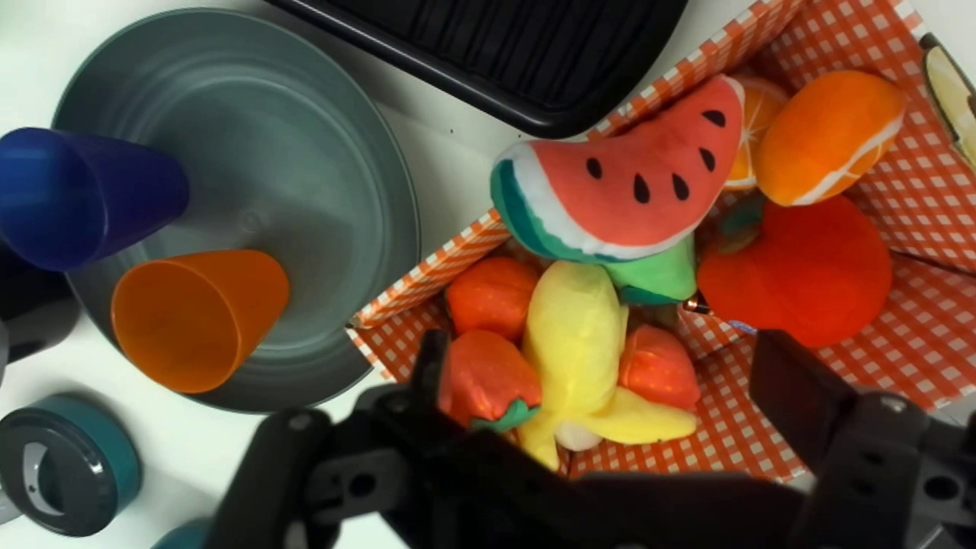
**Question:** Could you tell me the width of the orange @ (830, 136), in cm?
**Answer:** It measures about 4 cm.

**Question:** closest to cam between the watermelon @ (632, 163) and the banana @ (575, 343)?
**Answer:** It's the watermelon.

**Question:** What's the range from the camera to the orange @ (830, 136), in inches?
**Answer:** The orange @ (830, 136) sits about 9 in away.

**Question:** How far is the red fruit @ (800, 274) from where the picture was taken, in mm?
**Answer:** It's 244 mm away.

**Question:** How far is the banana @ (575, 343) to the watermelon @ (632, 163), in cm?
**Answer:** Approximately 10 cm.

